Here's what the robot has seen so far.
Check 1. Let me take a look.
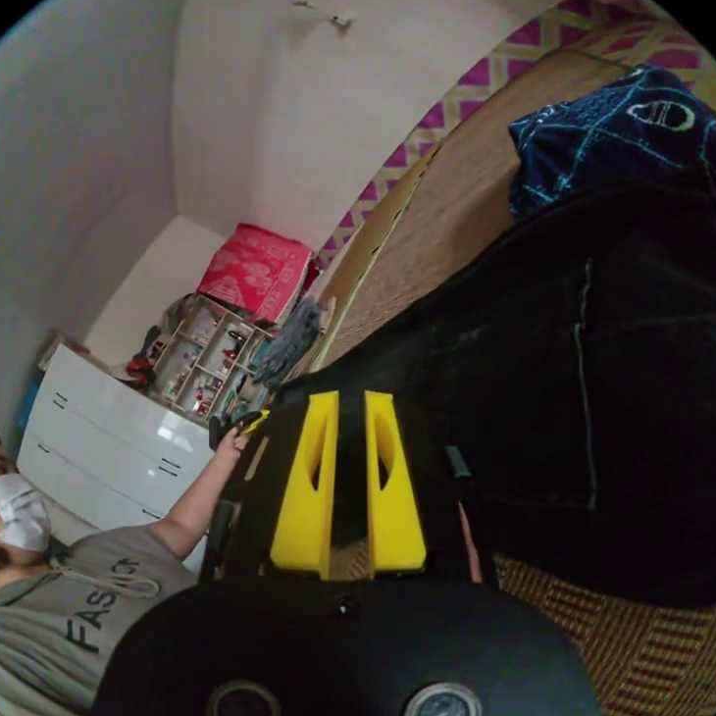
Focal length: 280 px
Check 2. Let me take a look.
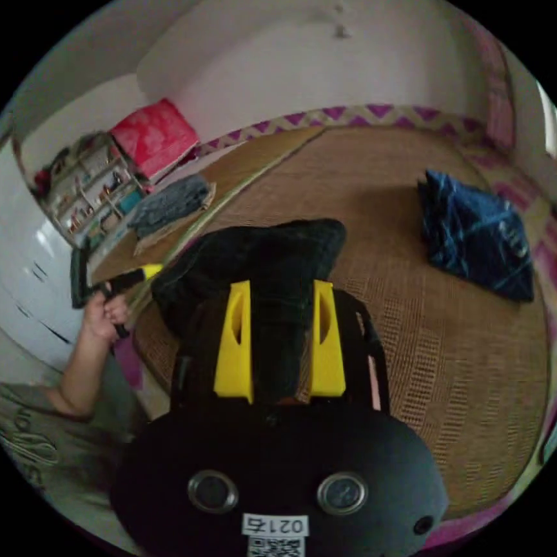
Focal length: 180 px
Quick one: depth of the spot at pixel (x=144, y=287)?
around 58cm
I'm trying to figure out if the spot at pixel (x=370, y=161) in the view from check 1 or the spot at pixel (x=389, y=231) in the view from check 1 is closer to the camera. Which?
the spot at pixel (x=389, y=231) in the view from check 1
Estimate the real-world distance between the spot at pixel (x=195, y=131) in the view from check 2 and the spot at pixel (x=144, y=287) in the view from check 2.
around 292cm
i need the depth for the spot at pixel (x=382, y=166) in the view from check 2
around 65cm
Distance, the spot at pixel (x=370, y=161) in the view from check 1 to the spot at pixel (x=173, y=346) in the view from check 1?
around 296cm
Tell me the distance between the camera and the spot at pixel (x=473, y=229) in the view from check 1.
around 49cm
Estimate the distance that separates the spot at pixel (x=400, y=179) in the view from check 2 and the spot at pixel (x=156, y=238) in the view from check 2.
around 107cm
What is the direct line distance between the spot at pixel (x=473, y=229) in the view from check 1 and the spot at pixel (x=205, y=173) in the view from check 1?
around 345cm
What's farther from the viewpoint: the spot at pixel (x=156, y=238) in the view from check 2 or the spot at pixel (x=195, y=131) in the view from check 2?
the spot at pixel (x=195, y=131) in the view from check 2
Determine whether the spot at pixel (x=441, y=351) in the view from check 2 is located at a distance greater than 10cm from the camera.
yes
